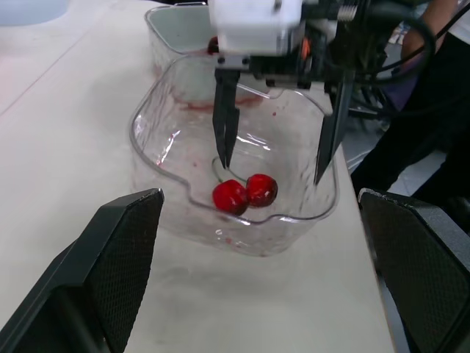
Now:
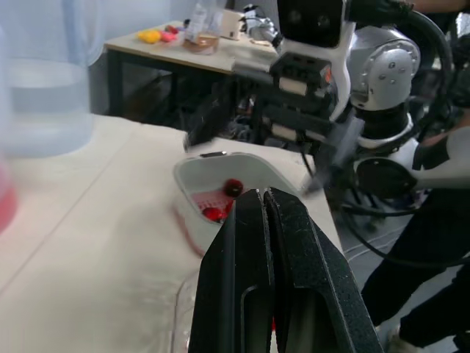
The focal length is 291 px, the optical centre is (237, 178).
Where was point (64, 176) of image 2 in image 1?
[39, 43]
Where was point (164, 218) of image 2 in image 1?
[144, 74]
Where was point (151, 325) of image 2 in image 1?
[128, 152]
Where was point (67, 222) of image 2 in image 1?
[45, 79]
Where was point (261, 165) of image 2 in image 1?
hidden
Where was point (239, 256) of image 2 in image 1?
on the gripper
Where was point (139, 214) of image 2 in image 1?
[119, 72]
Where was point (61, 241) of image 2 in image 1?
[40, 94]
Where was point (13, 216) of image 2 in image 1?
out of view
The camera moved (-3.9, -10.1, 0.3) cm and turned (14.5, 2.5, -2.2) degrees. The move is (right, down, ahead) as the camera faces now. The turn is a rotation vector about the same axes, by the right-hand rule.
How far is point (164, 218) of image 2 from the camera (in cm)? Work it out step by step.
Same point in image 1: (144, 74)
Lens distortion: small
With the camera's turn undone = (144, 74) rotated by (-14.5, -2.5, 2.2) degrees = (138, 147)
Parallax in y = 147 - 218 = -71 px
Pixels from centre = 147 - 178 = -31 px
Depth = (focal length · move down - pixels from centre · move ahead) / parallax = (291 · (-10.1) - (-31) · 0.3) / (-71) = (-2939.1 - (-9.3)) / (-71) = -2929.8 / (-71) = 41.3 cm
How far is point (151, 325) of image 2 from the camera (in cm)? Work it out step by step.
Same point in image 1: (128, 152)
Lens distortion: small
With the camera's turn undone = (128, 152) rotated by (-14.5, -2.5, 2.2) degrees = (112, 222)
Parallax in y = 222 - 325 = -103 px
Pixels from centre = 222 - 178 = 44 px
Depth = (focal length · move down - pixels from centre · move ahead) / parallax = (291 · (-10.1) - 44 · 0.3) / (-103) = (-2939.1 - 13.2) / (-103) = -2952.3 / (-103) = 28.7 cm
